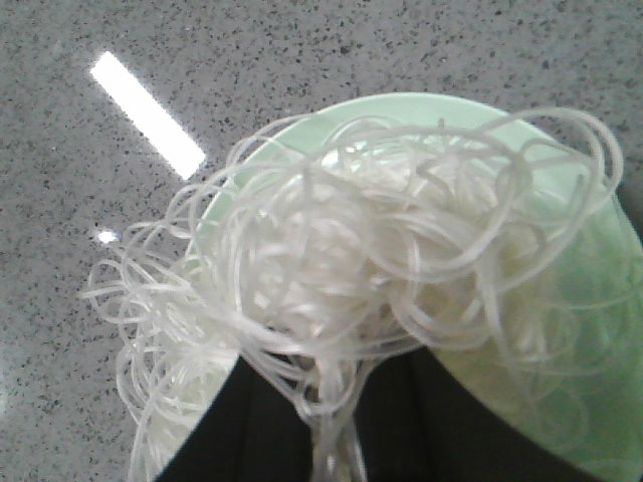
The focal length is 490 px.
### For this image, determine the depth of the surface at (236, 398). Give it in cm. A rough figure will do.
8 cm from the camera.

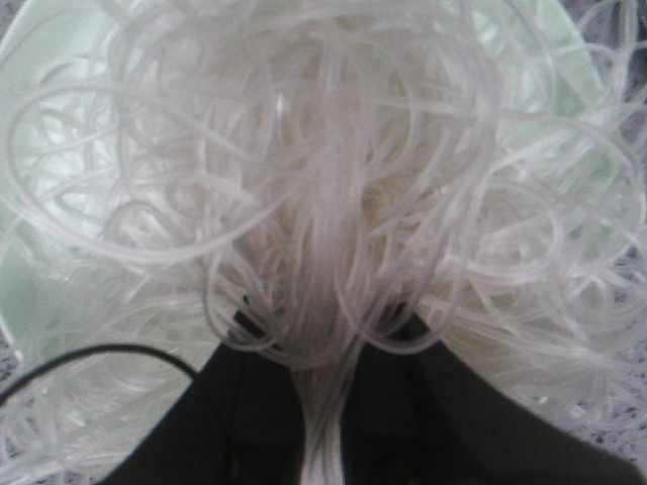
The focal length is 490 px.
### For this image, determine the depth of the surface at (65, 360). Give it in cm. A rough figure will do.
15 cm from the camera.

